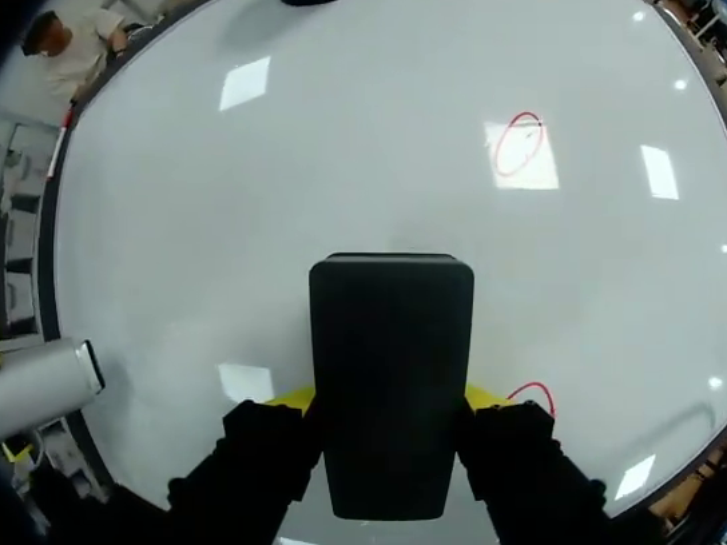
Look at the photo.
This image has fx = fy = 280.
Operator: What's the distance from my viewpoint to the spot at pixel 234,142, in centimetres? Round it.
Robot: About 15 centimetres.
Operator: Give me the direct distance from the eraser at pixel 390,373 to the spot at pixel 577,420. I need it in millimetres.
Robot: I'd say 137 millimetres.
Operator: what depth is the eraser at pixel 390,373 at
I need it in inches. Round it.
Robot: Somewhere near 3 inches.
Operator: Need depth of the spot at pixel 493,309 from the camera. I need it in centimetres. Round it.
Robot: Its depth is about 13 centimetres.
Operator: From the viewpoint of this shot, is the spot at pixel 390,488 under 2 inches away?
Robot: no
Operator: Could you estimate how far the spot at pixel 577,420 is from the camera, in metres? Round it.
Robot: 0.11 metres or so.
